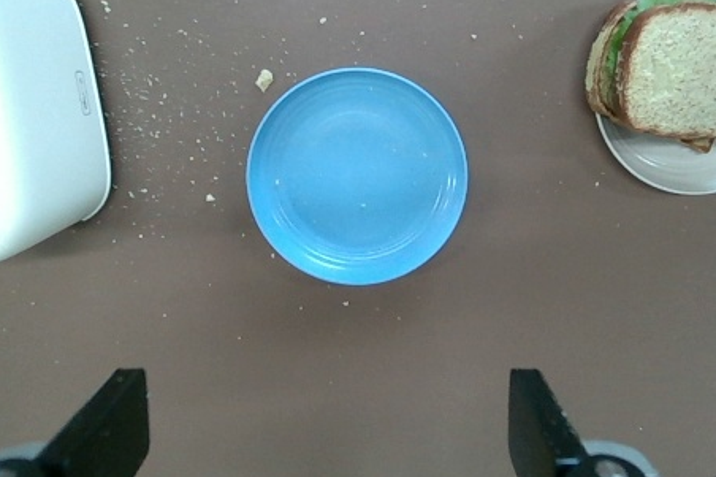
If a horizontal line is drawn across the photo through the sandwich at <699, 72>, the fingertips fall below it.
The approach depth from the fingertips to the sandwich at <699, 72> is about 0.329 m.
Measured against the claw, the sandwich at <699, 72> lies right.
